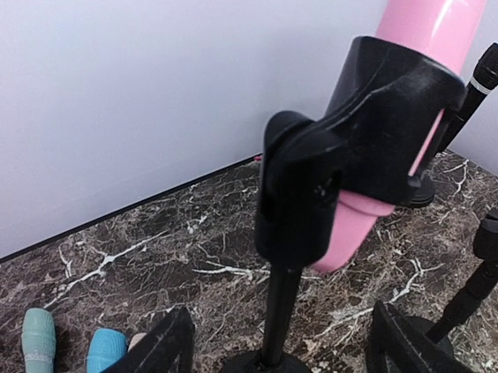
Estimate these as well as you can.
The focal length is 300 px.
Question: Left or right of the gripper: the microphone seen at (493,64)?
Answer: right

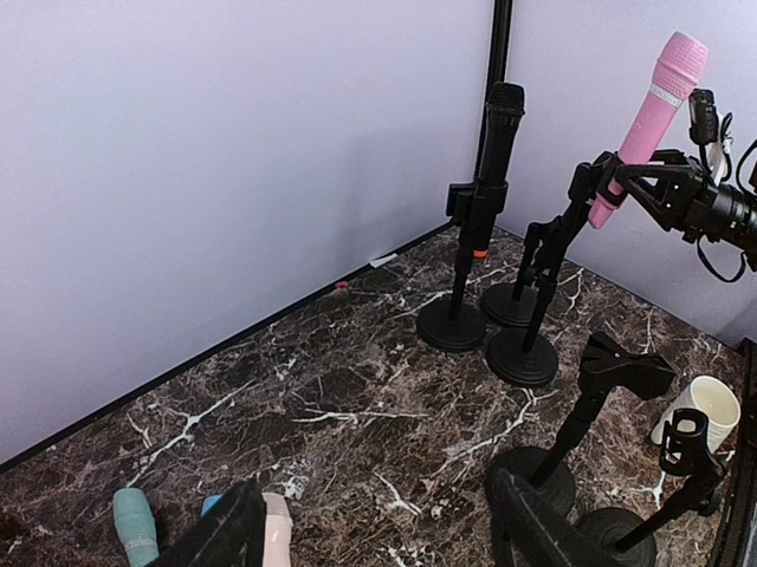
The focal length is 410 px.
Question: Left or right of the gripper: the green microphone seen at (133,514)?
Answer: left

